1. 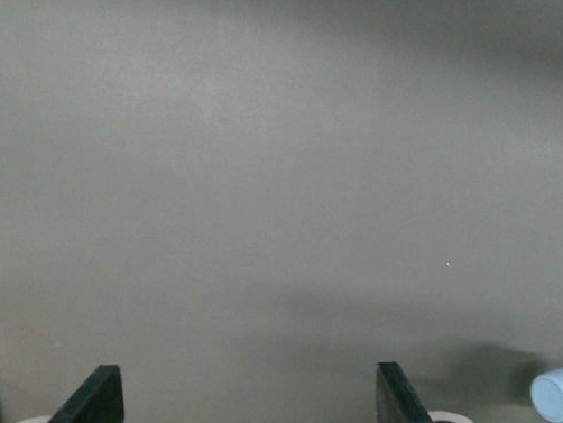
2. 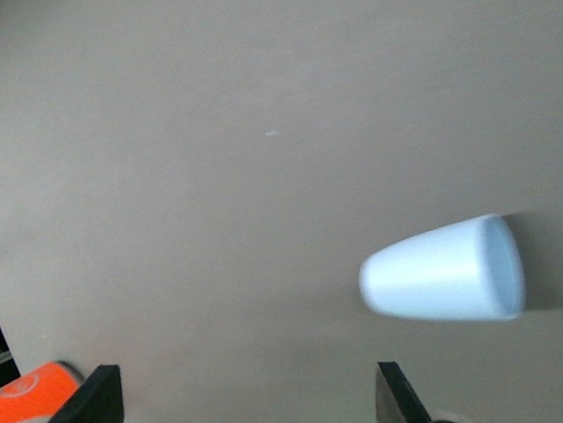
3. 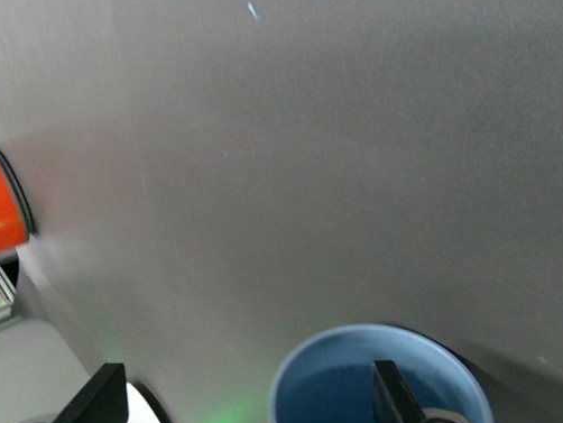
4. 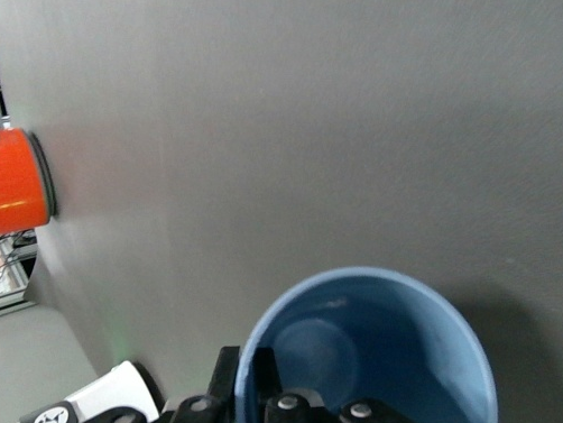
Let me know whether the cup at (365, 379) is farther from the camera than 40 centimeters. no
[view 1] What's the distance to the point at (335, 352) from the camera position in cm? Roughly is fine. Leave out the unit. 60
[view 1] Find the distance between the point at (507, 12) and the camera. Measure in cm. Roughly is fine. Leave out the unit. 56
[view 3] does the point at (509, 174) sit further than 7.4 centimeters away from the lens yes
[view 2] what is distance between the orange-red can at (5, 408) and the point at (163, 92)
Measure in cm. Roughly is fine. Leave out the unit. 62
